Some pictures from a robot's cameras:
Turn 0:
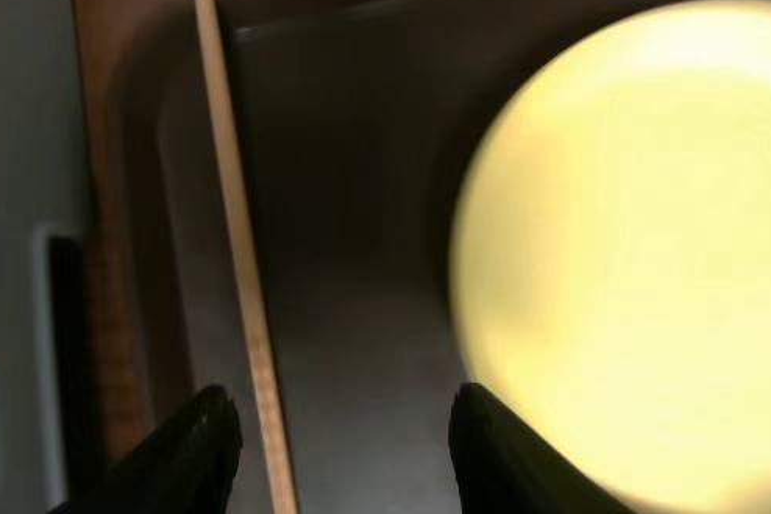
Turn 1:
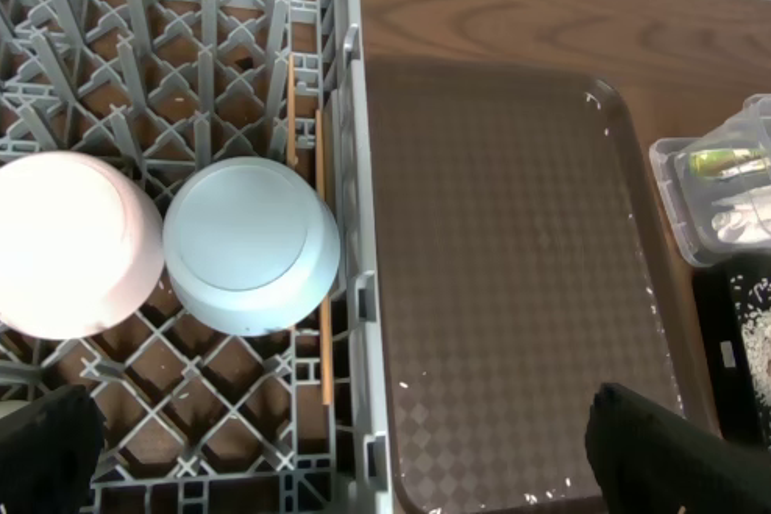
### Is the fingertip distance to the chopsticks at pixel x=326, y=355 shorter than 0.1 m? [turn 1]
no

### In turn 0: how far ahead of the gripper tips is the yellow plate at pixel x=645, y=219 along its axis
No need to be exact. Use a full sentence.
Ignoring sideways offset, the yellow plate at pixel x=645, y=219 is ahead of the fingertips along the gripper's axis by 0.10 m.

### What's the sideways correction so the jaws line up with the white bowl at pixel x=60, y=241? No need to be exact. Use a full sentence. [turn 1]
The arm's lateral step to align the jaws with the white bowl at pixel x=60, y=241 is 0.16 m to the left.

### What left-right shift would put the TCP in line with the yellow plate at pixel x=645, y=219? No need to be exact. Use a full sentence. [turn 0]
To be in line with the yellow plate at pixel x=645, y=219, the fingertips should slide 0.12 m to the right.

